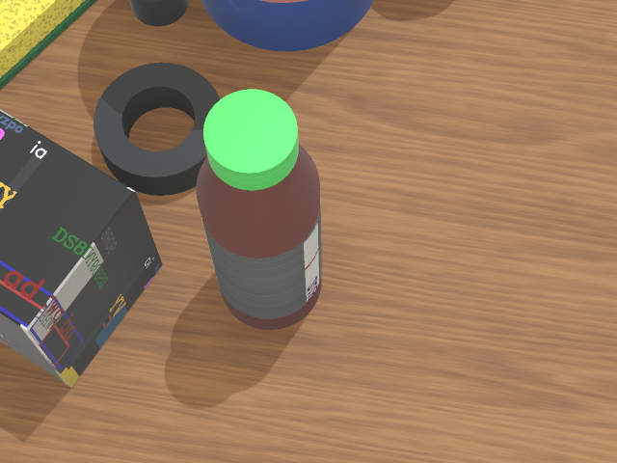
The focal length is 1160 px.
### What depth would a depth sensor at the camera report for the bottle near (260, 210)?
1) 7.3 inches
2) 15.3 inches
2

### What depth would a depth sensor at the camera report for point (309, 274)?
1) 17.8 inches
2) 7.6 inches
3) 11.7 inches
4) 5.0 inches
1

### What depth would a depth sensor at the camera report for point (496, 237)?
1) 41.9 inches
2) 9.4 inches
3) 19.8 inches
3

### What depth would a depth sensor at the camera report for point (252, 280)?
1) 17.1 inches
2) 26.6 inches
1

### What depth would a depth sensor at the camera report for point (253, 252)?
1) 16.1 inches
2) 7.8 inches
1

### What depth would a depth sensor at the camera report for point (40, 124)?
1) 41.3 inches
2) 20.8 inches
2

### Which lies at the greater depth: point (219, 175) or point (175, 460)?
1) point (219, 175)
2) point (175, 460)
2

